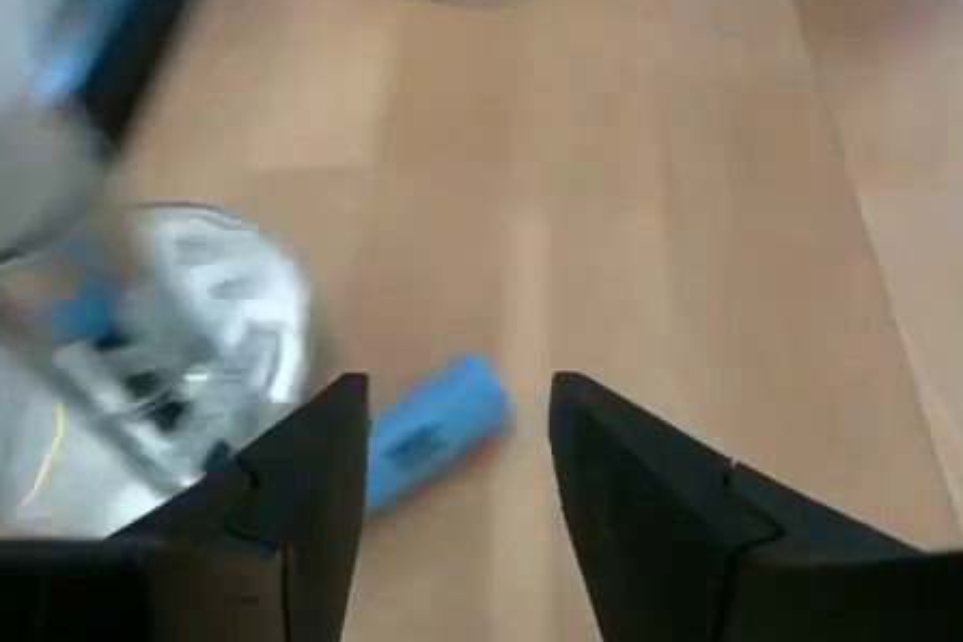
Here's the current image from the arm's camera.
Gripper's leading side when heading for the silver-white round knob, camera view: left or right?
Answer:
left
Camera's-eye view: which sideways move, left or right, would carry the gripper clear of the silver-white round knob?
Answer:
right
